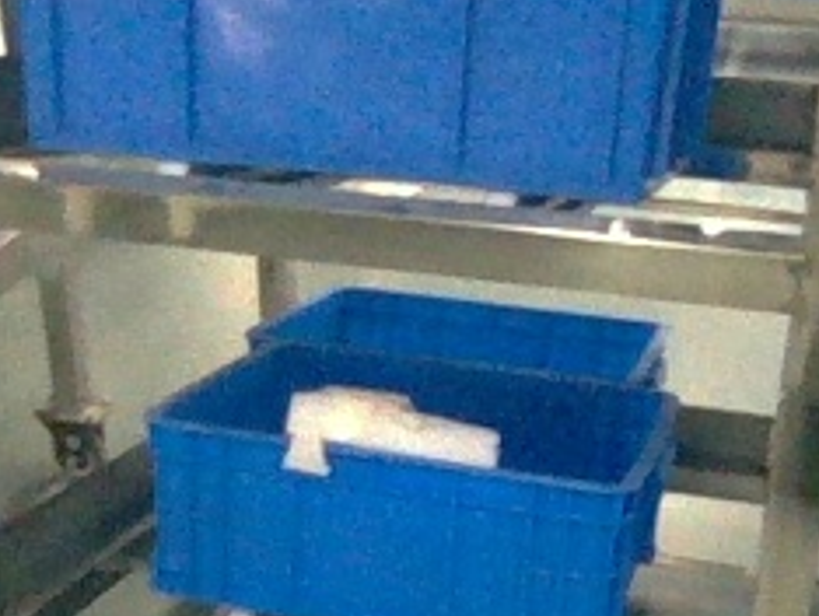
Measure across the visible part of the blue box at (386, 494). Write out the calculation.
Physical size ≈ 40.7 cm
Edges: (156, 459), (637, 532)
Size in pixels = sqrt((637 - 156)^2 + (532 - 459)^2) = 487 px
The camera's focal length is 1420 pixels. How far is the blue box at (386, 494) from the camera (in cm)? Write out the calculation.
Distance = focal length * physical size / size in pixels = 1420 * 40.7 / 487 = 118.7 cm
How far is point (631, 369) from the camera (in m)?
1.591
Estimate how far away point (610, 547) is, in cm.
112.0
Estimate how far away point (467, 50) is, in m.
0.911
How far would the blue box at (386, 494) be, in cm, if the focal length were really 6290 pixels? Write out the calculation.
Distance = focal length * physical size / size in pixels = 6290 * 40.7 / 487 = 525.7 cm
